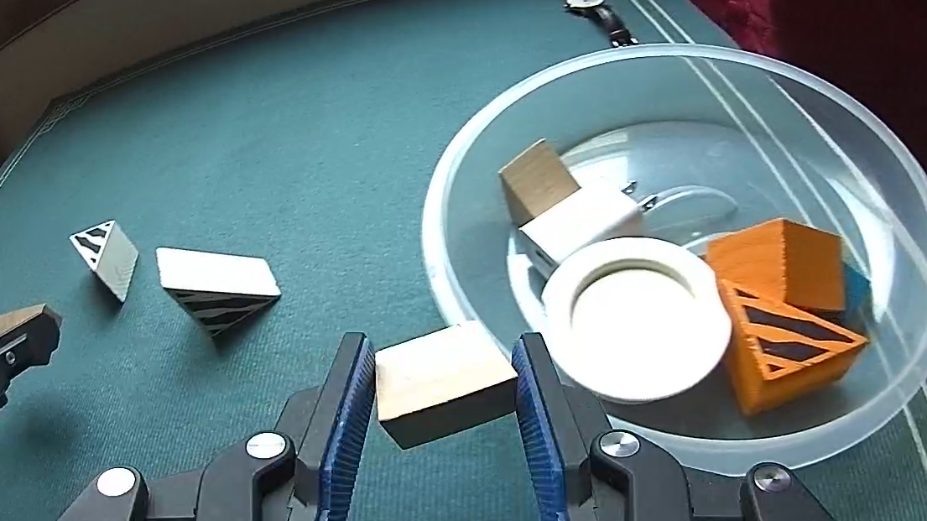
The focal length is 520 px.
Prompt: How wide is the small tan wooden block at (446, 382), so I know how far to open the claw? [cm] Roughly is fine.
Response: Just about 3 cm.

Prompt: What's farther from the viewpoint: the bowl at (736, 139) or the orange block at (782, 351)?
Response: The bowl is further away.

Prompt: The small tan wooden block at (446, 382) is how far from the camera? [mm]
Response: Estimated at 107 mm.

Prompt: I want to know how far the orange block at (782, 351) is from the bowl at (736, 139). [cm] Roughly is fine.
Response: Around 15 cm, point to point.

